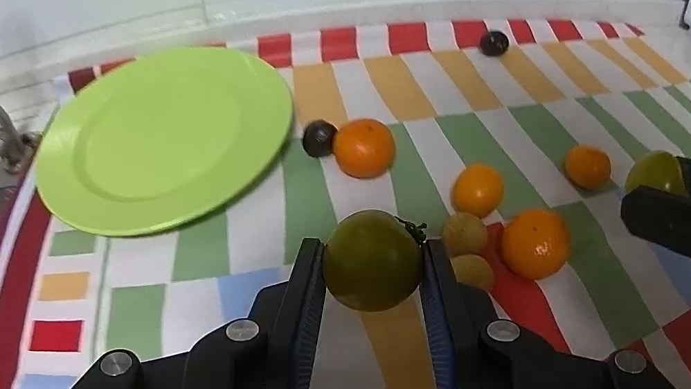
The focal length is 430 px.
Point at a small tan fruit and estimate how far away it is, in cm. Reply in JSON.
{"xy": [463, 234], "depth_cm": 23.0}
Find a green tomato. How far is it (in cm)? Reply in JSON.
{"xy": [659, 170], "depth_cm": 13.3}
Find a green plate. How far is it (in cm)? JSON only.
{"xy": [167, 136], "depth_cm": 31.0}
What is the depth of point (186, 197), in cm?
25.5
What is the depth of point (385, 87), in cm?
38.0
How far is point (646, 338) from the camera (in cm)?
18.8
